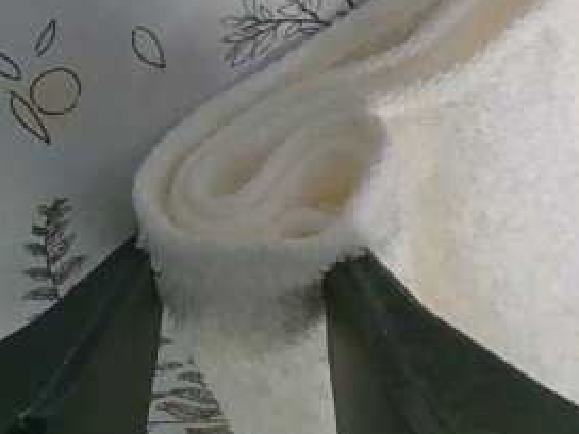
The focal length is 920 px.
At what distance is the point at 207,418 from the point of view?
7.47 inches

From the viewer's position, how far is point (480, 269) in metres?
0.177

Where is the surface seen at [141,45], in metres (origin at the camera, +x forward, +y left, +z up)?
(0.125, 0.021, 0.024)

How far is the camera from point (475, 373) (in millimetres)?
91

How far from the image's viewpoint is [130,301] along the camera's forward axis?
0.380 feet

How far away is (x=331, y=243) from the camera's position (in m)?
0.138

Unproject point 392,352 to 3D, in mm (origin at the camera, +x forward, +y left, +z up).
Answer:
(96, -10, -14)

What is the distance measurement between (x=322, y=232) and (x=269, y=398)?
0.131ft

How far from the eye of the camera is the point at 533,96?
15.7 centimetres

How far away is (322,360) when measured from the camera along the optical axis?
0.519 feet

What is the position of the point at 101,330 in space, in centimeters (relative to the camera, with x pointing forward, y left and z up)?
(10.1, 2.1, -1.2)

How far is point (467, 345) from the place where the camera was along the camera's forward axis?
3.89 inches

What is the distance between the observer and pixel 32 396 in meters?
0.084

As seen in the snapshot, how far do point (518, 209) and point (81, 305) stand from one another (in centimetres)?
9.2

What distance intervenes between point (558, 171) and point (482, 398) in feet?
0.319

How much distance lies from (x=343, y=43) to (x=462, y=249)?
5.0cm
